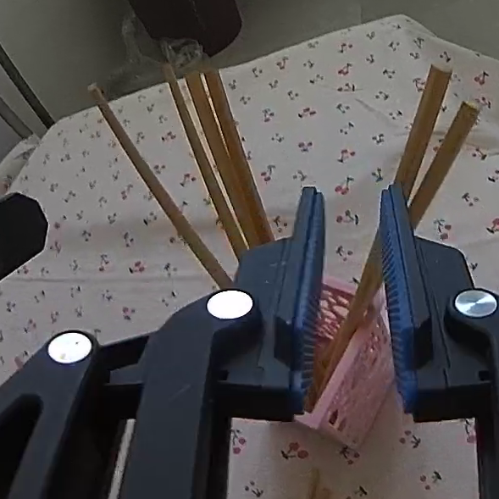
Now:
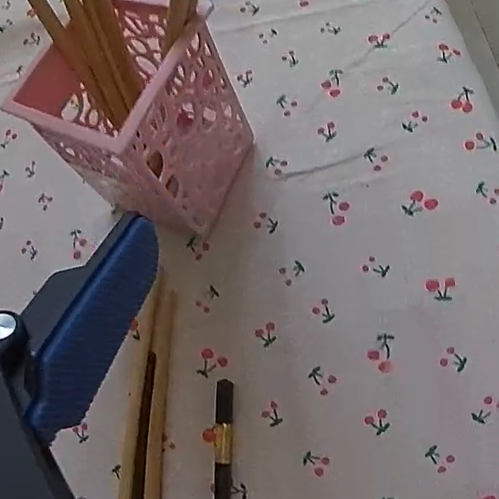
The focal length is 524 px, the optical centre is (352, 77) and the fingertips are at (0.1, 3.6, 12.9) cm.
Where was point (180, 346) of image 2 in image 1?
out of view
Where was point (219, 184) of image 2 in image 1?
[373, 408]
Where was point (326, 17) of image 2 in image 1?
[464, 252]
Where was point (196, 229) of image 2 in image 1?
[350, 444]
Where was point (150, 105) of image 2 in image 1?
[337, 385]
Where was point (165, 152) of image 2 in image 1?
[341, 406]
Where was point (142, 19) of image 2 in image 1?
[328, 302]
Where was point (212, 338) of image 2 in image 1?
out of view
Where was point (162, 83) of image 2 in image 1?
[348, 367]
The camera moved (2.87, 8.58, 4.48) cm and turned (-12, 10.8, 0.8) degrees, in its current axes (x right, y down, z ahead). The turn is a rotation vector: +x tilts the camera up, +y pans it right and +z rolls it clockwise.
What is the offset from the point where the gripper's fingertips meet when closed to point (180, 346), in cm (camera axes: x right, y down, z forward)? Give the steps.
In image 1: out of view, so can't triangulate
Estimated depth ≈ 22.1 cm
Right of the camera ≈ -8.4 cm
Down from the camera ≈ 13.1 cm
Offset = (right, down, depth) − fingertips = (-8.4, 13.1, 22.1) − (0.1, 3.6, 12.9) = (-8.5, 9.5, 9.2) cm
Between the fingers? no
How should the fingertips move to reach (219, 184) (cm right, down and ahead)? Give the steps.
In image 1: (373, 408)
Lens distortion: too large to triangulate
Estimated depth ≈ 25.9 cm
Right of the camera ≈ -6.8 cm
Down from the camera ≈ 5.5 cm
Offset = (right, down, depth) − fingertips = (-6.8, 5.5, 25.9) − (0.1, 3.6, 12.9) = (-6.9, 1.9, 13.0) cm
Between the fingers? no
